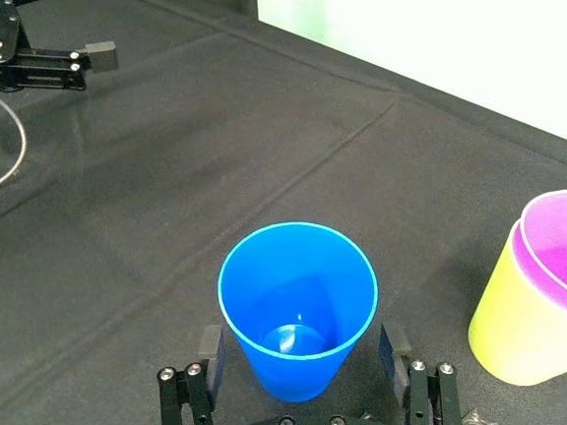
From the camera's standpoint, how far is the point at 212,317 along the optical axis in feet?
0.773

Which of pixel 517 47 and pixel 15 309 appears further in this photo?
pixel 517 47

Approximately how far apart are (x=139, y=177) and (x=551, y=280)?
0.287 m

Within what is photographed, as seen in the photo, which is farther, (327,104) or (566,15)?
(566,15)

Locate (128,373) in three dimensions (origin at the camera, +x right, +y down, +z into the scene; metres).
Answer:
(-0.086, 0.089, 0.212)

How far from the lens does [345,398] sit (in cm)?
20.3

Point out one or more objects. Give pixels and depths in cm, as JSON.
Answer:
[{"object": "blue cup", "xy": [298, 303], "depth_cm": 21.6}, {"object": "yellow-green cup", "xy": [526, 337], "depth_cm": 17.4}, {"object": "purple cup", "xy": [560, 255], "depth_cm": 19.4}]

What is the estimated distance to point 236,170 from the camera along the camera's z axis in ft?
1.067

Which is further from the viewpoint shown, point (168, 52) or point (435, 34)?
point (435, 34)

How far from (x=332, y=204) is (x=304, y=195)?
23 mm

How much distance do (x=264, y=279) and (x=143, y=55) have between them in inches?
15.30

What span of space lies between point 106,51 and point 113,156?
10.8 cm

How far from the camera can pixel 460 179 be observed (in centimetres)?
31.7

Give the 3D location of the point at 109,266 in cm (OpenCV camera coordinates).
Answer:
(-11.8, 3.6, 26.1)

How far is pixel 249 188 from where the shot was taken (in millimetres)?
311

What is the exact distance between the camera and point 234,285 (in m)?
0.173

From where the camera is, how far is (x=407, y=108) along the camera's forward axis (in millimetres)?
384

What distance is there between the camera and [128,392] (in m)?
0.206
